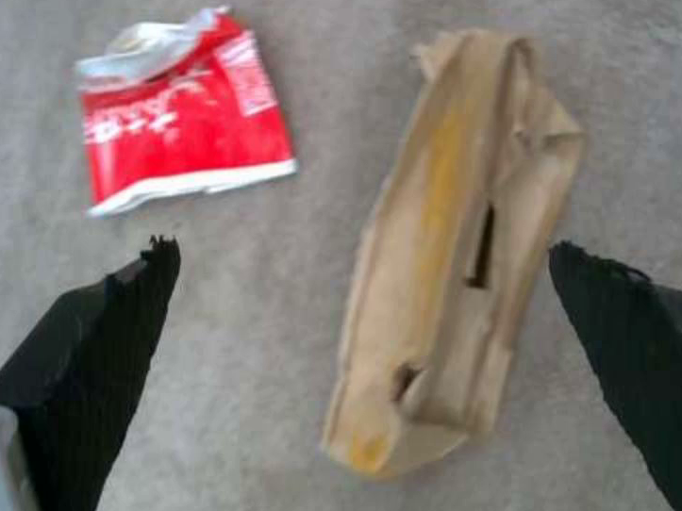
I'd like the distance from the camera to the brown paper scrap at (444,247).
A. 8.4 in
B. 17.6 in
A
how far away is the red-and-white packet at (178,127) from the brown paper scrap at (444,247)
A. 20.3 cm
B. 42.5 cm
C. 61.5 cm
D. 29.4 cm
A
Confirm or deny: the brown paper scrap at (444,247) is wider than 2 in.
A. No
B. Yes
B
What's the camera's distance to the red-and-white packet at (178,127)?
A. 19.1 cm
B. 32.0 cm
B
